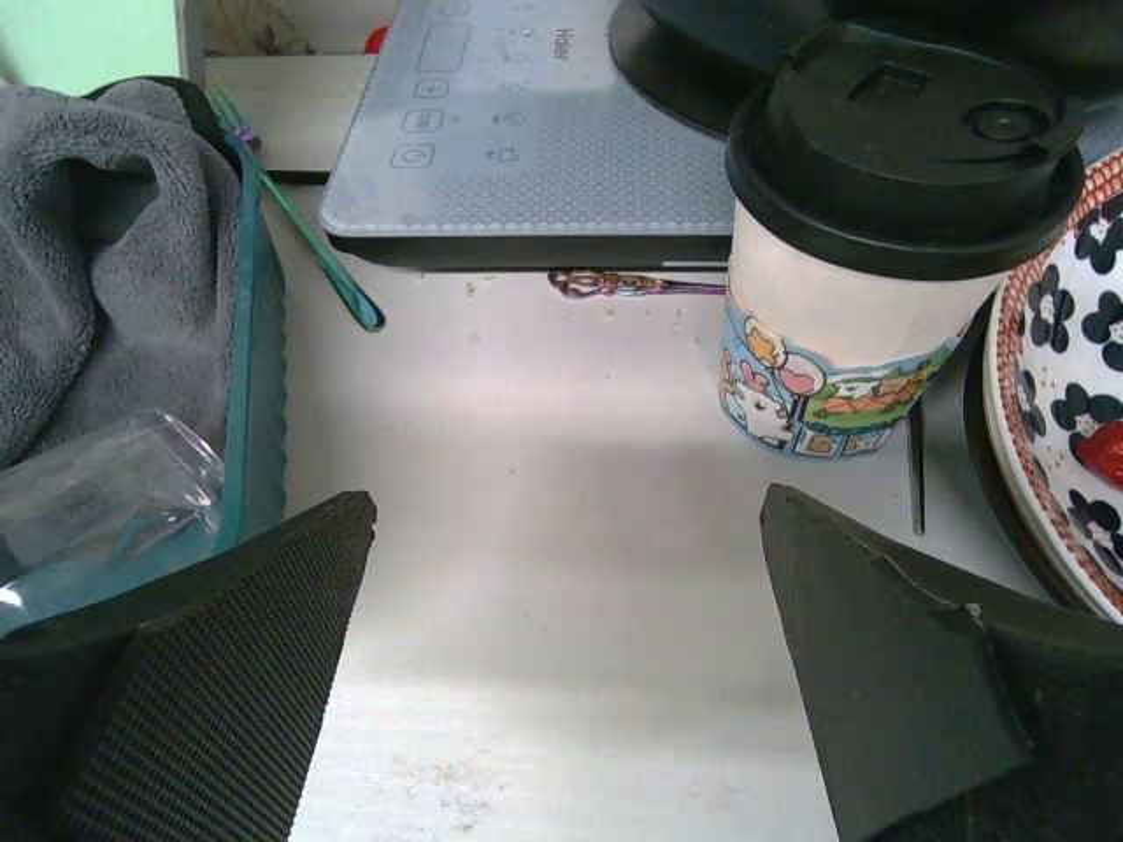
Q1. With the gripper at the image centre, which of its sides is less likely to bump the cartoon cup @ (906, 167), left or right?
A1. left

Q2. Turning the picture 90 degrees anticlockwise into portrait, which half would hold the grey-and-blue cloth @ (118, 197), the bottom or top?
A2. bottom

